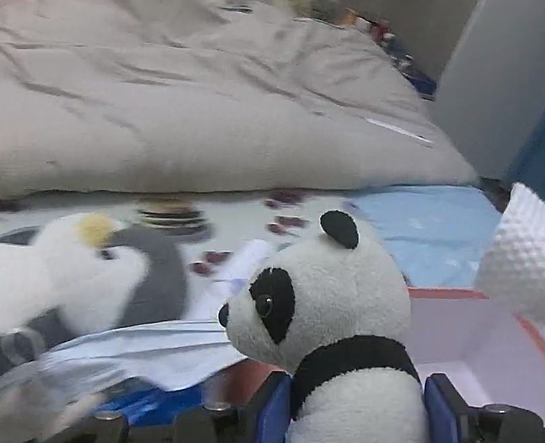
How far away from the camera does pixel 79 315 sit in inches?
15.25

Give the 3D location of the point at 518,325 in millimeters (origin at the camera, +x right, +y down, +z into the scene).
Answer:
(267, 111, 496)

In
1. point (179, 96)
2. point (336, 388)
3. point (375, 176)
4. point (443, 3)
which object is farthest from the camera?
point (443, 3)

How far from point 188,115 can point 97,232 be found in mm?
318

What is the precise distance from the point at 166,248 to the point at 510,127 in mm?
2192

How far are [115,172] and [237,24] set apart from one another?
2.124 feet

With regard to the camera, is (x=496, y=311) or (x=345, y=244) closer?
(x=345, y=244)

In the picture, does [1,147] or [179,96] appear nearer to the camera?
[1,147]

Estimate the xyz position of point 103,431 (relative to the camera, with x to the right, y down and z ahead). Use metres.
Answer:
(-0.035, 0.040, 0.090)

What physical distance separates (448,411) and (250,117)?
0.66m

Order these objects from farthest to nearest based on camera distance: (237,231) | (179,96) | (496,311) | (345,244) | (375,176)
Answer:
1. (375,176)
2. (179,96)
3. (237,231)
4. (496,311)
5. (345,244)

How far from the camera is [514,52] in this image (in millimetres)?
1904

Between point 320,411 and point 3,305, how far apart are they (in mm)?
320

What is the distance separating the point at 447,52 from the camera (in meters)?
1.87

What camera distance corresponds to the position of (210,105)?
0.73 m

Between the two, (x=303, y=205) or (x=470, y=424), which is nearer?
(x=470, y=424)

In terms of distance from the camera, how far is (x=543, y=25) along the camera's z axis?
72.46 inches

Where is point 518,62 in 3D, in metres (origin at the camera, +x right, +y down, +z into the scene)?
(1.043, -0.724, 1.946)

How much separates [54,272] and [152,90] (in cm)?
42.7

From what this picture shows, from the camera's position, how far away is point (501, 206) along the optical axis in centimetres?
237.2

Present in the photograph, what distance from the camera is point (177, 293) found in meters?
0.45

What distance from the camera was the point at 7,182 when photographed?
54.6 cm

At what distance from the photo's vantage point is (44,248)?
1.341 ft
